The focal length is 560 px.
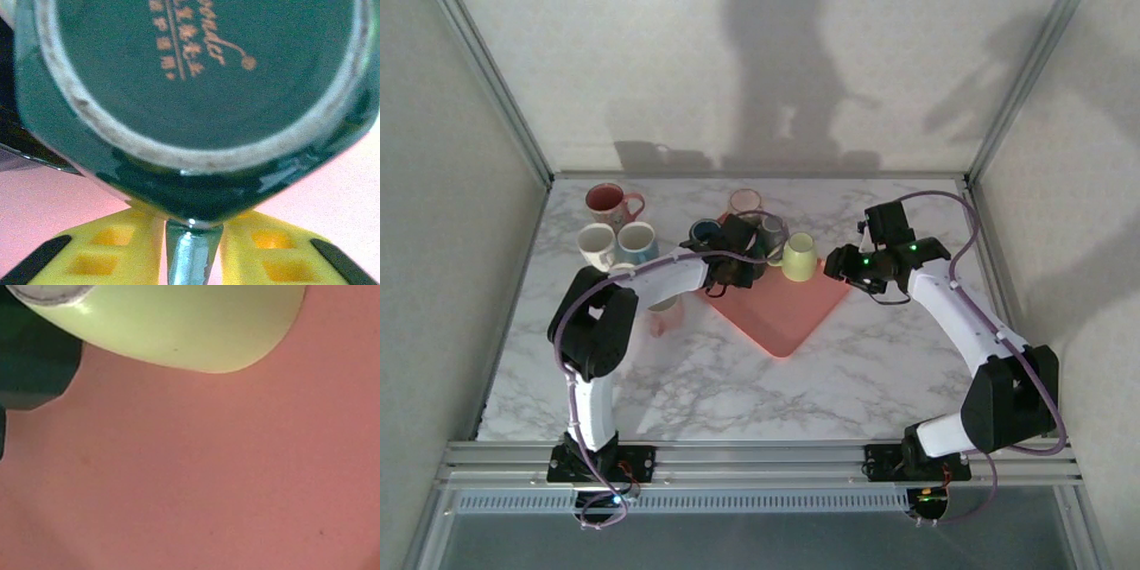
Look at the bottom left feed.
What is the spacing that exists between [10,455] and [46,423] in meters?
0.033

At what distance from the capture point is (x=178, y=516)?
27.0 centimetres

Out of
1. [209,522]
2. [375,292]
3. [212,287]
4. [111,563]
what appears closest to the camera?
[212,287]

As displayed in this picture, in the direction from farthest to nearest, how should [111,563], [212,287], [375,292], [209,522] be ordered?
[111,563] → [209,522] → [375,292] → [212,287]

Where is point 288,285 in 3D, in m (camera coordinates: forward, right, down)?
(0.224, 0.039, -0.056)

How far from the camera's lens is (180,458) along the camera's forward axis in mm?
270

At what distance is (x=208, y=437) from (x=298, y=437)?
0.144ft

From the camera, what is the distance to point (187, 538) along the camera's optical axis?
26.8 centimetres

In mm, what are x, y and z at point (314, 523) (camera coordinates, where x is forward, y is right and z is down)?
(235, 53, 41)

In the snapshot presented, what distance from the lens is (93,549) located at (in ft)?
0.977

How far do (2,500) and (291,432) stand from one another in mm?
183

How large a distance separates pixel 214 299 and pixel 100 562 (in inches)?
6.46

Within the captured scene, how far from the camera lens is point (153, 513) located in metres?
0.278

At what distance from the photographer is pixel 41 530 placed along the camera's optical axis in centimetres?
31.6

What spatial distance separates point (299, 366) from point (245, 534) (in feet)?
0.258

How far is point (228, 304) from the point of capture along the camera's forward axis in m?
0.197

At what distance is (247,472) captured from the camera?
0.252 m

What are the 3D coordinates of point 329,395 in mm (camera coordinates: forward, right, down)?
(232, 58, -13)

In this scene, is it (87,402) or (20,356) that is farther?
(87,402)

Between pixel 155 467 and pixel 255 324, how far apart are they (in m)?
0.094

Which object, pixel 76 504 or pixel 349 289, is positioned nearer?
pixel 349 289

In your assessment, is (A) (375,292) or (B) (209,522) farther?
(B) (209,522)

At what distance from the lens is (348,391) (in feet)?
0.748
